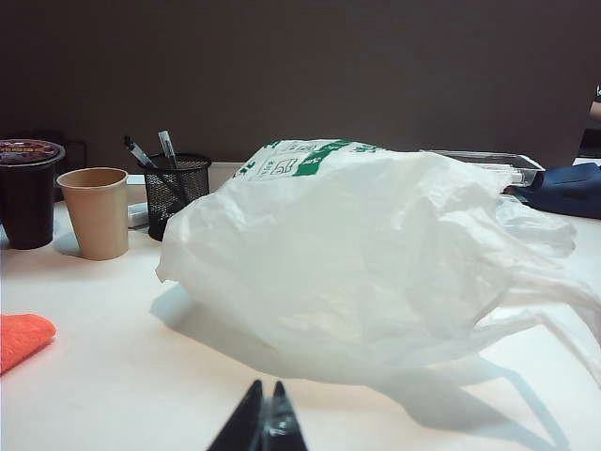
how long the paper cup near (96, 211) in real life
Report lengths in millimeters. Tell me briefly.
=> The actual length of the paper cup near (96, 211) is close to 110 mm.
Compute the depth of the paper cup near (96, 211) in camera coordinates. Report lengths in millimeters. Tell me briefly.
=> Looking through the camera, the paper cup near (96, 211) is about 472 mm away.
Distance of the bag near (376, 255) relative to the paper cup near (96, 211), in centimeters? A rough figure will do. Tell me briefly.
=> The 3D distance between the paper cup near (96, 211) and the bag near (376, 255) comes to 33 cm.
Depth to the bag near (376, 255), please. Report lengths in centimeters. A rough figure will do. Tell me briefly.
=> From the lens, the bag near (376, 255) is about 31 cm away.
